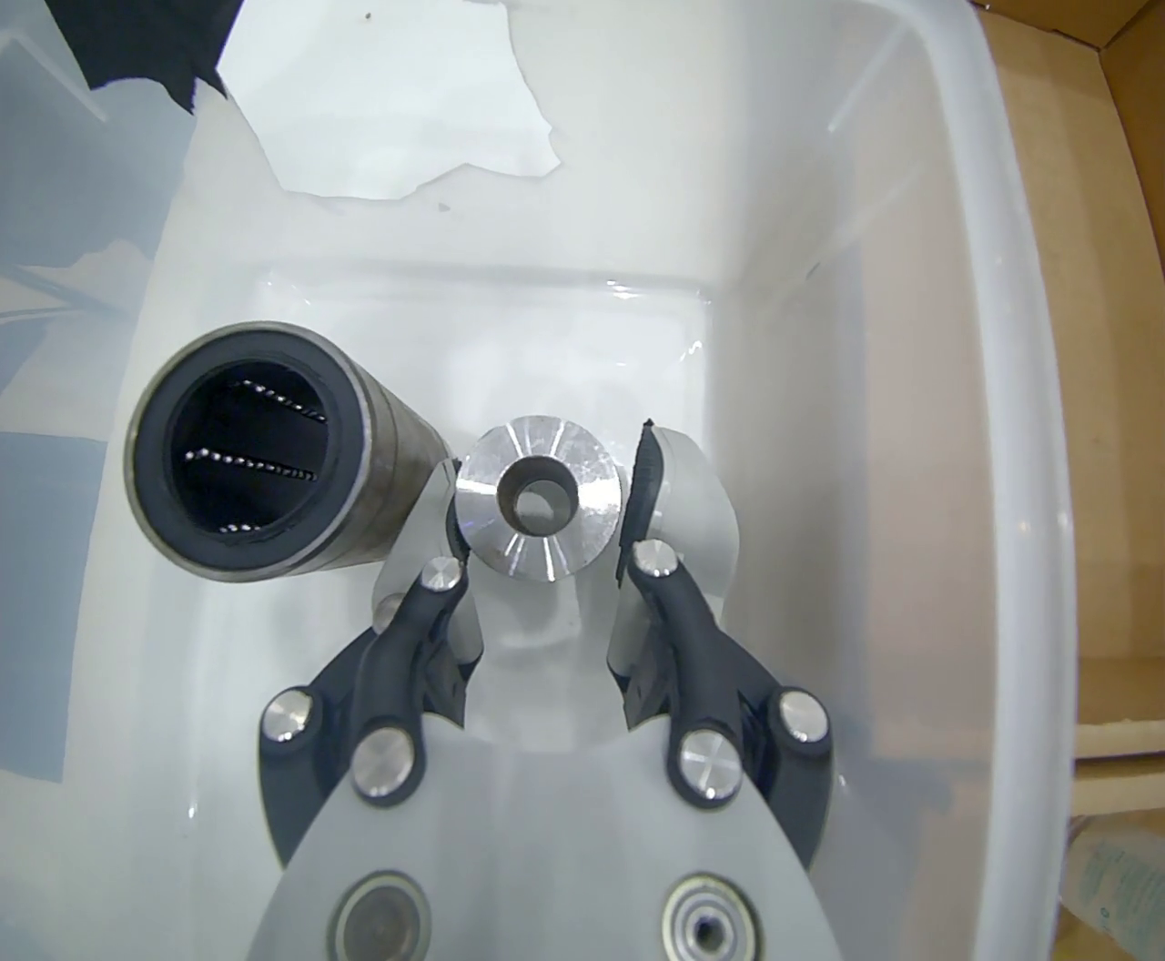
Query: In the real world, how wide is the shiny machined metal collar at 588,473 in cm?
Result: 3.9 centimetres.
